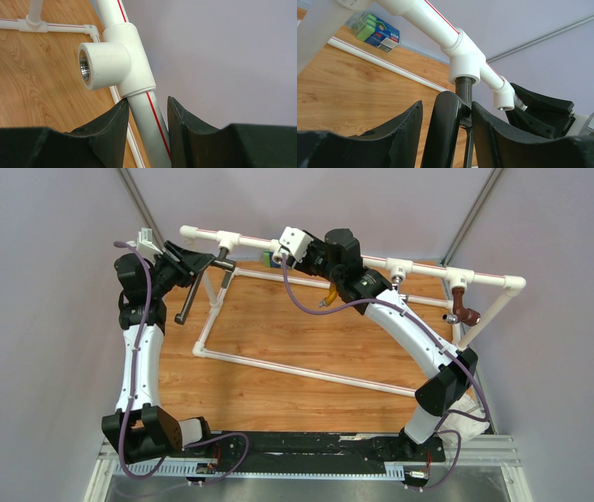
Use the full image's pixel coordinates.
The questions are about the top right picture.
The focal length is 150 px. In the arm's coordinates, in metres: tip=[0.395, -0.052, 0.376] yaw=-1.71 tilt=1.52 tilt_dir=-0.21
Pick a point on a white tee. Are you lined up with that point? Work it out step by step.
White tee: pixel (465, 63)
Where the gripper would land, going straight down: (321, 149)
Gap right in the picture ~ 0.009 m
Gap up in the picture ~ 0.049 m
Picture right, in the arm's axes = (cos(yaw), sin(yaw)) = (cos(-1.71), sin(-1.71)) = (-0.139, -0.990)
Picture up, in the arm's axes = (-sin(yaw), cos(yaw)) = (0.990, -0.139)
Move = gap right * picture right + gap up * picture up = 0.009 * (-0.139, -0.990) + 0.049 * (0.990, -0.139) = (0.047, -0.016) m
New position = tip + move = (0.395, -0.052) + (0.047, -0.016) = (0.442, -0.068) m
Length of the move = sqrt(0.047**2 + (-0.016)**2) = 0.050 m
Lined up (within 0.02 m)? 0.050 >= 0.02, so no
